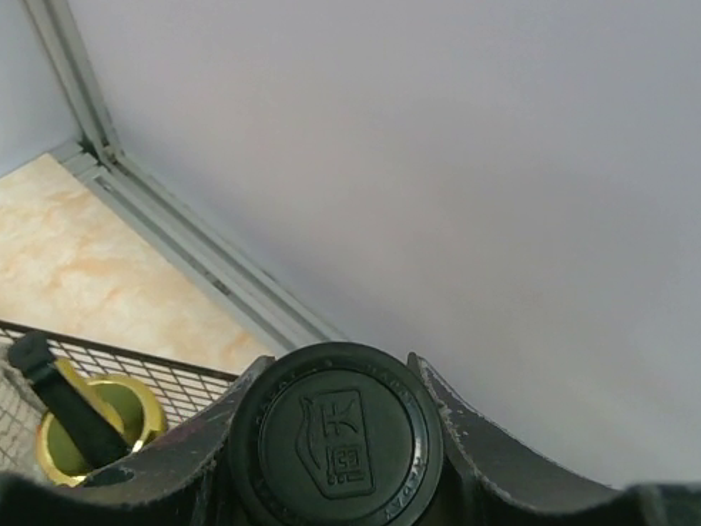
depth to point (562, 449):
0.413m
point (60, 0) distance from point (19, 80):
0.099m
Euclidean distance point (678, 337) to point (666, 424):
0.073m
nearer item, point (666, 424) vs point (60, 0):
point (666, 424)
